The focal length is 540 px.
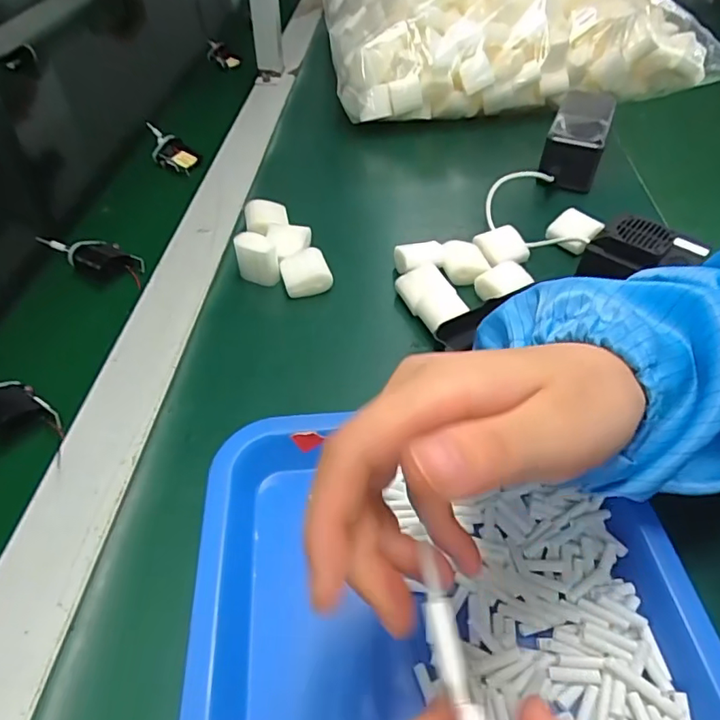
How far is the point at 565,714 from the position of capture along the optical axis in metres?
0.228

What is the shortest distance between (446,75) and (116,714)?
63.8 centimetres

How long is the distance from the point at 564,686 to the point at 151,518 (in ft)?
0.723

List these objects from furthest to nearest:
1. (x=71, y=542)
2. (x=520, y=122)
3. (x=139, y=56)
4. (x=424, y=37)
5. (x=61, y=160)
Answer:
(x=61, y=160)
(x=139, y=56)
(x=520, y=122)
(x=424, y=37)
(x=71, y=542)

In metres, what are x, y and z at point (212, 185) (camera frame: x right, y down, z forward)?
(-0.148, -0.175, 0.540)

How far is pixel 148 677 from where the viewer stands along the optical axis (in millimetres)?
252

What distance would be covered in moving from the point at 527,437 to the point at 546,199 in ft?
1.474

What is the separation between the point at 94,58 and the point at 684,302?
1.465 metres

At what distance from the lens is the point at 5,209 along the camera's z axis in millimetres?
908

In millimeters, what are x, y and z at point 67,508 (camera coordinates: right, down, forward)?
(-158, 80, 291)

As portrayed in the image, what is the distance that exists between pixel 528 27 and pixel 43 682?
0.712m

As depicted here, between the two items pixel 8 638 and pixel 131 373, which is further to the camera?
pixel 131 373

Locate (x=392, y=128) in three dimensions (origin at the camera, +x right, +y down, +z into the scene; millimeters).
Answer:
(38, -274, 638)

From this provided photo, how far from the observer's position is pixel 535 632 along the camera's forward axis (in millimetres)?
251

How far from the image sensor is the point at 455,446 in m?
0.130

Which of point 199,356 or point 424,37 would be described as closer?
point 199,356

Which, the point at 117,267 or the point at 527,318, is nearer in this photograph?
the point at 527,318

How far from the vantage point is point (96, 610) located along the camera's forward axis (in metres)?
0.261

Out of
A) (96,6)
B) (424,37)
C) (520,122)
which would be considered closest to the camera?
(424,37)

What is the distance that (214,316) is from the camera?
0.413 m

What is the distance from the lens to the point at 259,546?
0.279 metres

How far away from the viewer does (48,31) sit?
1.226 m

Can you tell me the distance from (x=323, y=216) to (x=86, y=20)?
97.7 centimetres
